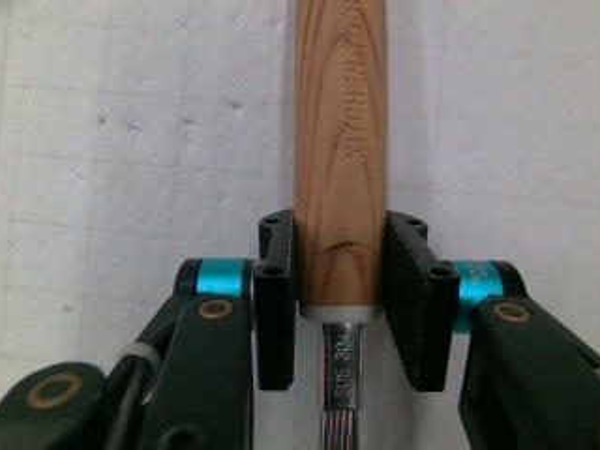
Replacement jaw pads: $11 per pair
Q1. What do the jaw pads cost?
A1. $11 per pair

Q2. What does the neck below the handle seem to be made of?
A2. It seems to be made of shiny metal, probably stainless steel.

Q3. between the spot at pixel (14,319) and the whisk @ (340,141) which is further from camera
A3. the spot at pixel (14,319)

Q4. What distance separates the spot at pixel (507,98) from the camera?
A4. 4.4 in

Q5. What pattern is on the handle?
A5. Wood grain

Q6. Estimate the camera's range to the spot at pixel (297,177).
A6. 3.5 in

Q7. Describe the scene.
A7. A black gripper with blue-green parts has its two jaws on either side of a brown utensil handle. A shiny metal neck with thin strands extends from the handle's lower end. Behind it is a whitish surface with faint lines and small dents.

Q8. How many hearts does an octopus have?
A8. Three

